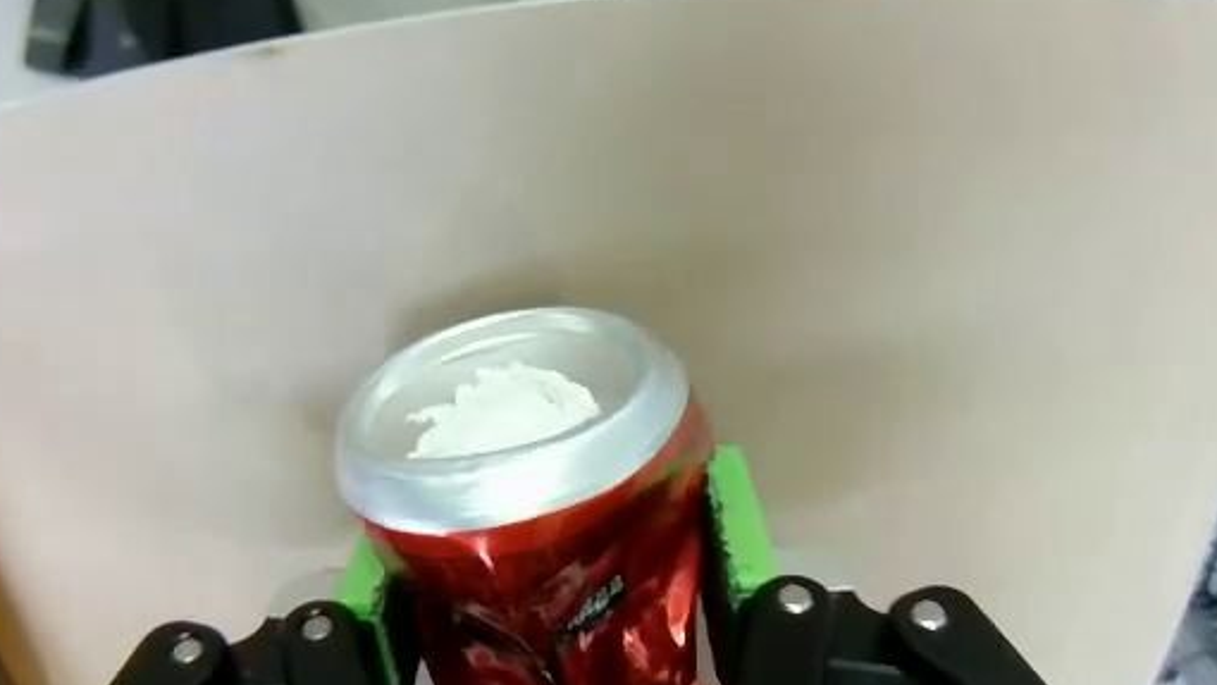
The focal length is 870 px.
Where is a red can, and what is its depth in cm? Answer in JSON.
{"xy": [519, 435], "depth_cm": 11.4}
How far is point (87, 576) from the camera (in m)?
0.148
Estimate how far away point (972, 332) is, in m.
0.137
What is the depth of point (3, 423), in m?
0.136
